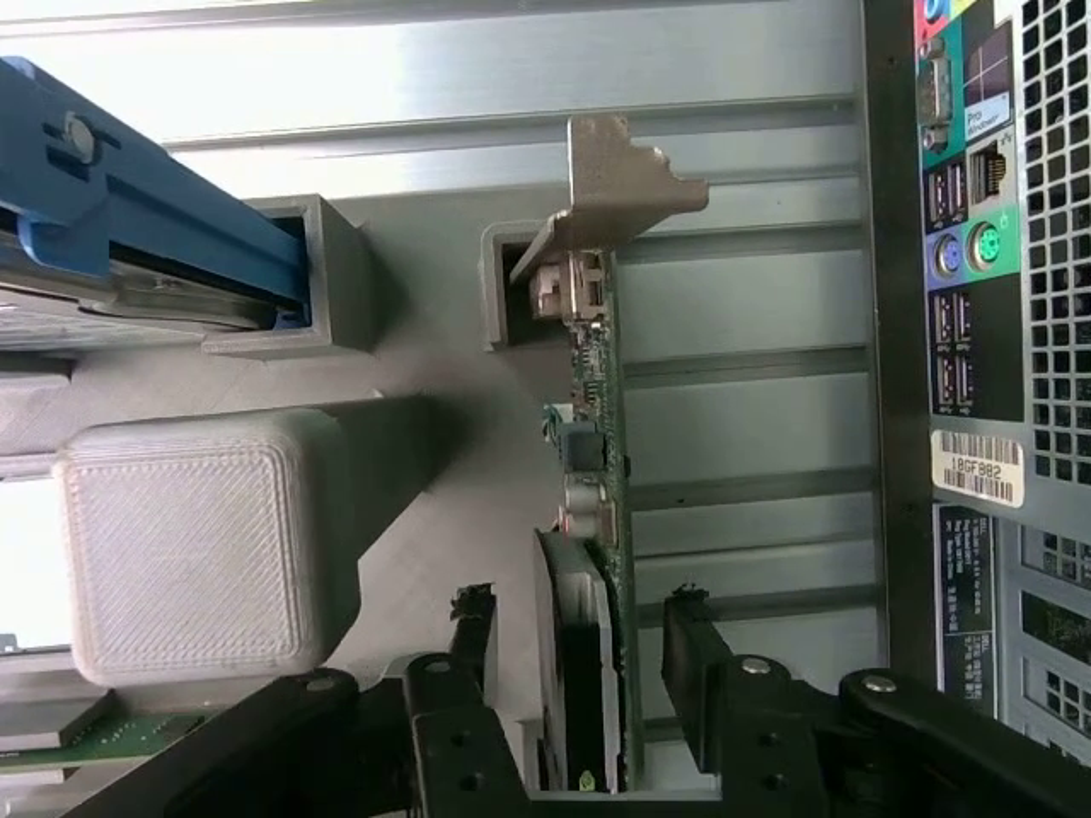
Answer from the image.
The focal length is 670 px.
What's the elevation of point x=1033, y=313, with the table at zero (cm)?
5.3
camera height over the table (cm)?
21.1
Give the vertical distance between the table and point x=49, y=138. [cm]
13.3
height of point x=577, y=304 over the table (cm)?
7.9
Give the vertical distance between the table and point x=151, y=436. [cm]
14.1
